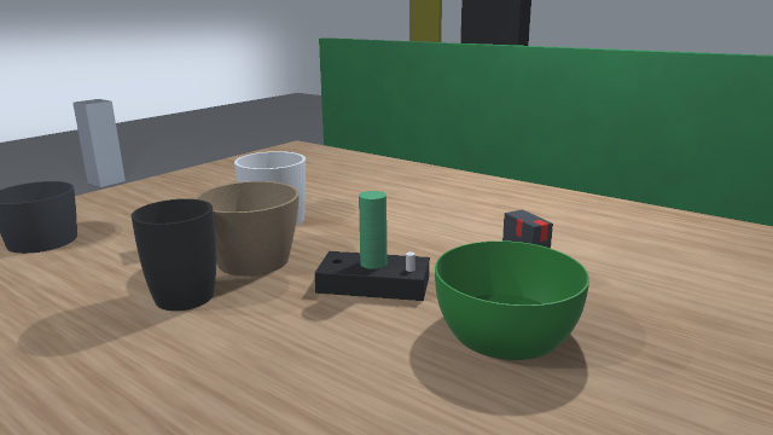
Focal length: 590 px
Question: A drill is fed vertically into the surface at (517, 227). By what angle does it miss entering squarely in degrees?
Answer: 89 degrees.

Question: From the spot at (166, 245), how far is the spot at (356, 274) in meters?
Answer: 0.169 meters.

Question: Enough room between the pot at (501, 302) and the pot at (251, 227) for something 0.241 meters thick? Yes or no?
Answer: No.

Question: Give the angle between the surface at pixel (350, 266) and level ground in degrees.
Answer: 0 degrees.

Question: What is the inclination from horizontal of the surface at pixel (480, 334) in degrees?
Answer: 73 degrees.

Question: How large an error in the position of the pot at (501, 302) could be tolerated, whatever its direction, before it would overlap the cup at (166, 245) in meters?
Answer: 0.203 meters.

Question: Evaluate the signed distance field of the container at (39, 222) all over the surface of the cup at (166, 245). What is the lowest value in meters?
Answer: 0.180 meters.

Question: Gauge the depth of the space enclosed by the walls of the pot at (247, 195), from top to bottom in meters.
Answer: 0.069 meters.

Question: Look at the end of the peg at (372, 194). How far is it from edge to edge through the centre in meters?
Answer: 0.026 meters.

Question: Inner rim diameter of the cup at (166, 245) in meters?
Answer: 0.064 meters.

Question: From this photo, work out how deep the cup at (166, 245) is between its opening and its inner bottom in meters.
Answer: 0.078 meters.

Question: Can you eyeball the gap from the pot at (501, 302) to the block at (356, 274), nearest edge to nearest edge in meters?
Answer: 0.028 meters.

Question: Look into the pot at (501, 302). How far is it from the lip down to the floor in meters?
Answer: 0.048 meters.

